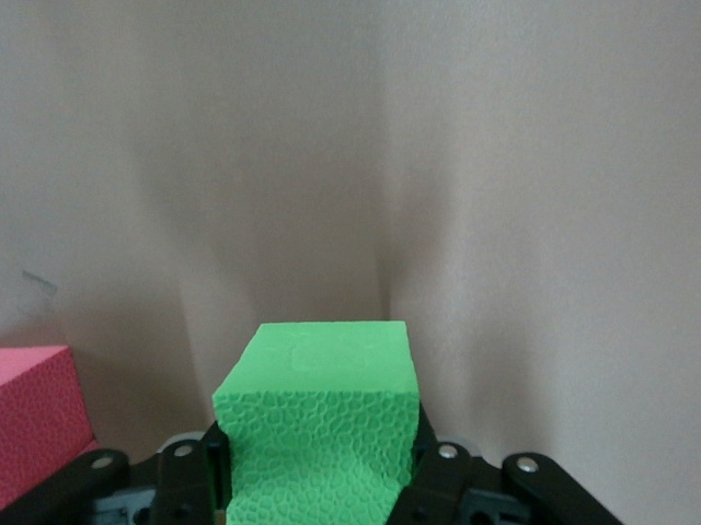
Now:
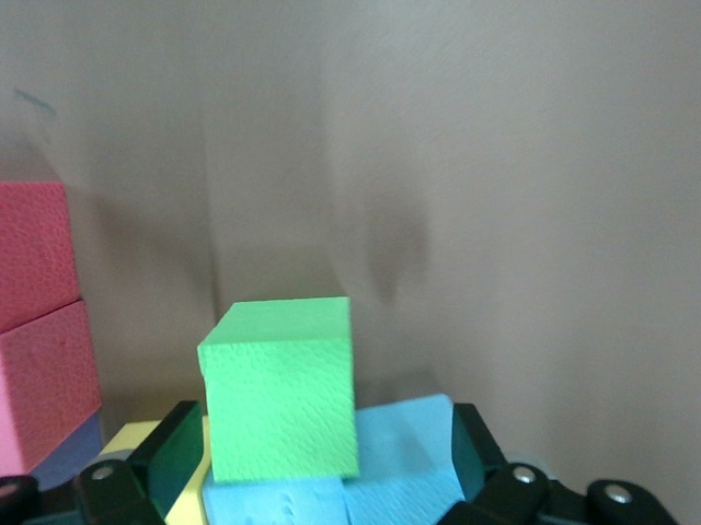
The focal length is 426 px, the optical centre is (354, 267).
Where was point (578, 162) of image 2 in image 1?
[556, 319]
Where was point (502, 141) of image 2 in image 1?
[472, 302]
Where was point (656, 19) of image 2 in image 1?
[638, 177]
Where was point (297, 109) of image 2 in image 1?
[266, 280]
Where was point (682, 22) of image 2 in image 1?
[668, 179]
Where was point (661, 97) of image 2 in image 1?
[646, 254]
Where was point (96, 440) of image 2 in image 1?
out of view
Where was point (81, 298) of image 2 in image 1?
[94, 437]
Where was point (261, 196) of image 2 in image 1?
[240, 355]
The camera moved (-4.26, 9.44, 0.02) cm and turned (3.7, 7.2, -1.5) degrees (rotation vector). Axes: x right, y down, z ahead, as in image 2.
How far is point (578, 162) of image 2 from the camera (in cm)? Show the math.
Match in image 1: (556, 319)
Lens distortion: small
With the camera's turn undone = (556, 319) rotated by (-3.7, -7.2, 1.5) degrees = (494, 348)
Shift in y = 348 - 162 = 186 px
Pixels from centre = 348 - 267 = 81 px
Depth = (focal length * move down - pixels from centre * move ahead) / shift = (426 * 9.44 - 81 * 0.02) / 186 = (4021.44 - 1.62) / 186 = 4019.82 / 186 = 21.6 cm
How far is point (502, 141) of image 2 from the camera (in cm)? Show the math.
Match in image 1: (472, 302)
Lens distortion: small
With the camera's turn undone = (472, 302) rotated by (-3.7, -7.2, 1.5) degrees = (415, 331)
Shift in y = 331 - 141 = 190 px
Pixels from centre = 331 - 267 = 64 px
Depth = (focal length * move down - pixels from centre * move ahead) / shift = (426 * 9.44 - 64 * 0.02) / 190 = (4021.44 - 1.28) / 190 = 4020.16 / 190 = 21.2 cm
